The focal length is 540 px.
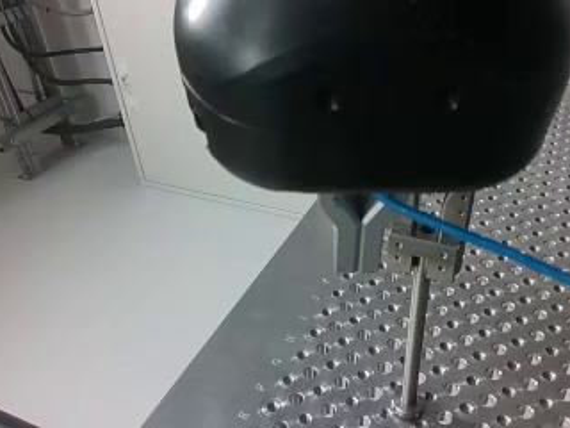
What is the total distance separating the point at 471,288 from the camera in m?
0.37

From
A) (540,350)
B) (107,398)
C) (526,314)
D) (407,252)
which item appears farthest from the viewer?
(107,398)

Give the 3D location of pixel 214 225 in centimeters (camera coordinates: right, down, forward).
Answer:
(-21.2, 3.5, 164.4)

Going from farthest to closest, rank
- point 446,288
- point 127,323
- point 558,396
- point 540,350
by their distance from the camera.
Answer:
point 127,323, point 446,288, point 540,350, point 558,396

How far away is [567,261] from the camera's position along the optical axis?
38.9cm

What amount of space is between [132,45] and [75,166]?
634mm

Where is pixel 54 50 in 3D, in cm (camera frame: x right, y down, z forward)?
(-79.5, -56.3, 194.0)

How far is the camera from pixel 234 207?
1.72 m

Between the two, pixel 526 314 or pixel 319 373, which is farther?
pixel 526 314

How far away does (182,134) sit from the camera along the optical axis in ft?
5.43

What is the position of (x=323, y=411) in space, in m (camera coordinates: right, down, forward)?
(0.022, 0.111, 0.302)

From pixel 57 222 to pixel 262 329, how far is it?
1.52 m

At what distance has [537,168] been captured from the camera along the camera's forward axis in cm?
49.5

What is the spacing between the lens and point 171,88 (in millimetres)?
1574

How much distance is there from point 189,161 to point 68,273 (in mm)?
479

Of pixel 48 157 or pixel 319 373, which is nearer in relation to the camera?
pixel 319 373

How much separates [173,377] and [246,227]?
1.810 ft

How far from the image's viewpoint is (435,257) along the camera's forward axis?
0.741 ft

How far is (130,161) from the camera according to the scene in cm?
200.2

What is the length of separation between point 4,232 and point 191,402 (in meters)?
1.59

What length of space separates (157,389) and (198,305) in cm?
25.3

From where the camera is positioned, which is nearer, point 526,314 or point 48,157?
point 526,314

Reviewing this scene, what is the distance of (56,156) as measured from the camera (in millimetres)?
2077
